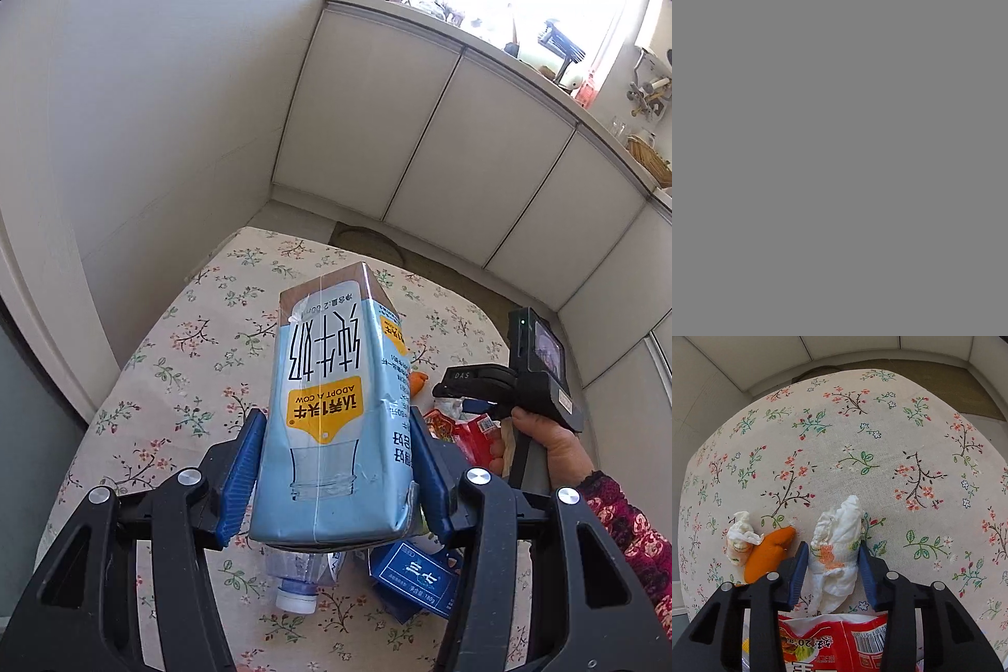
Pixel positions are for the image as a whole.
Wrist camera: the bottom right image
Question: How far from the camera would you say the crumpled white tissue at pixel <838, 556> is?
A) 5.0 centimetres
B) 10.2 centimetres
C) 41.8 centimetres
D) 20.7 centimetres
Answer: B

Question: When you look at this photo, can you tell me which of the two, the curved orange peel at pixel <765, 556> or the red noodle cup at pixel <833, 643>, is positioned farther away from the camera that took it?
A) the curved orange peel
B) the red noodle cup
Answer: A

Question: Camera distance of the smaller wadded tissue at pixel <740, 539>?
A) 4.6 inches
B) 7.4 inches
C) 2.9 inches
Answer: A

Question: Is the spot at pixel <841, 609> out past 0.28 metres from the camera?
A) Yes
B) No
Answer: B

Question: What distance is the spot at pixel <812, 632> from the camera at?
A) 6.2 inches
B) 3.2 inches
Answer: B

